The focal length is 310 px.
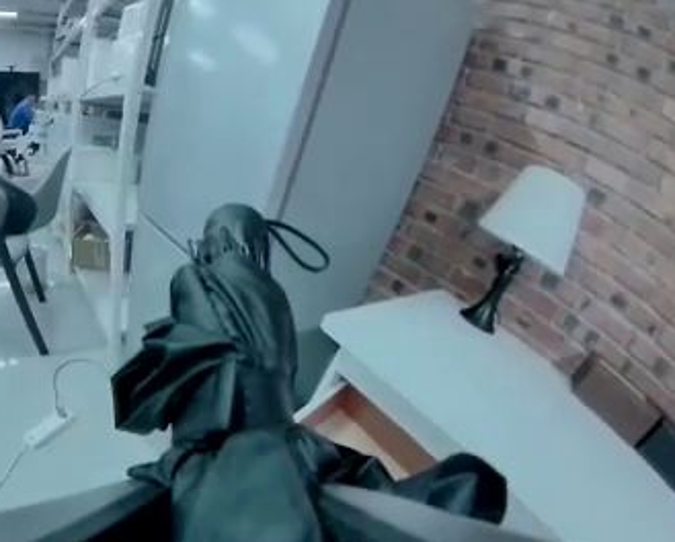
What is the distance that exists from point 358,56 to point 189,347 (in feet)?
1.803

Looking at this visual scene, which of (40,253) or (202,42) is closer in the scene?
(202,42)

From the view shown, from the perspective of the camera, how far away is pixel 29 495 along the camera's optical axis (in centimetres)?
41.3

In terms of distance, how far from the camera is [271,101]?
45.6 cm

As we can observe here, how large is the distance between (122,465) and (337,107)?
1.060 meters

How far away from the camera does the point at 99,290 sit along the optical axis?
1056 millimetres

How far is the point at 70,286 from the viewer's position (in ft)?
4.031

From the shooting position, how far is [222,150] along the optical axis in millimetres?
525

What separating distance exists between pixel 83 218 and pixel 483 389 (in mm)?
1849

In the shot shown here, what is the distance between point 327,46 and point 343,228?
37.1 centimetres

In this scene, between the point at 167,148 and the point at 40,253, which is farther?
the point at 40,253

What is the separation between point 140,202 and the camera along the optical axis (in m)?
0.731

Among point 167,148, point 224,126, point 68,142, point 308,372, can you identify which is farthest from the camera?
point 68,142

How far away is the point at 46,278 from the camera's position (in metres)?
1.125

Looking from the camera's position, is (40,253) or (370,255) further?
(40,253)

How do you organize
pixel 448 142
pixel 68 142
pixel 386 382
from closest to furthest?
pixel 386 382 → pixel 448 142 → pixel 68 142

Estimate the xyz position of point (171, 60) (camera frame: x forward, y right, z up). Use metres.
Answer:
(0.604, -0.348, 0.515)

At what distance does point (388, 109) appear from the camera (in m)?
0.629

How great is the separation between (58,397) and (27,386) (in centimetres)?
13.4

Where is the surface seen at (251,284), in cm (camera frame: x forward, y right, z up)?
(12.6, -3.5, -0.5)

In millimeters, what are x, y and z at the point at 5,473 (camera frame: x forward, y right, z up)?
(410, -887, -551)

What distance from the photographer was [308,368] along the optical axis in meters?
1.012

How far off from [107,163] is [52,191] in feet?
1.515
